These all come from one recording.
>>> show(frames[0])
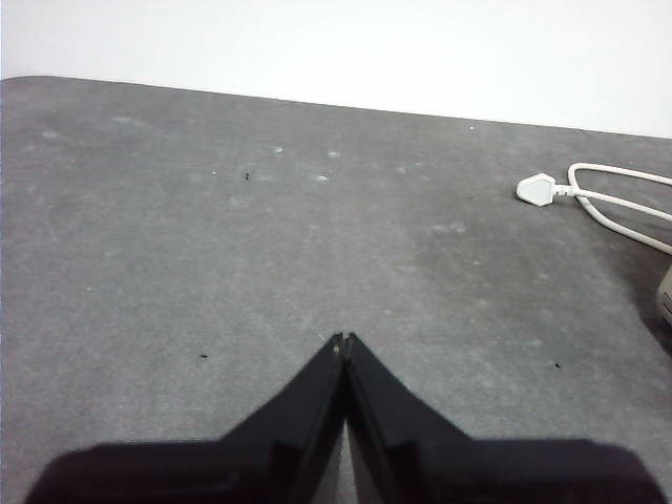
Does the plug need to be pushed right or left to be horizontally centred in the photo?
Left.
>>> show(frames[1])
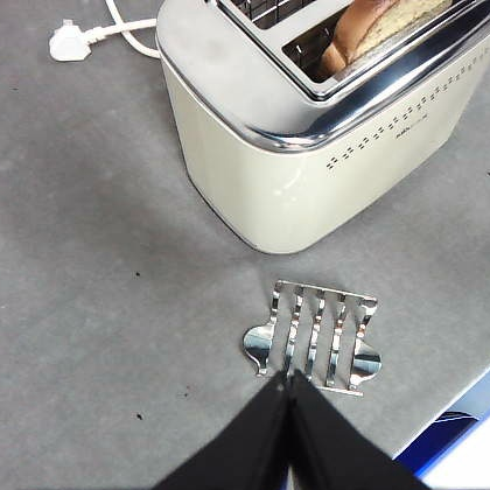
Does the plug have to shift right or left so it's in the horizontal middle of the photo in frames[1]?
Right.
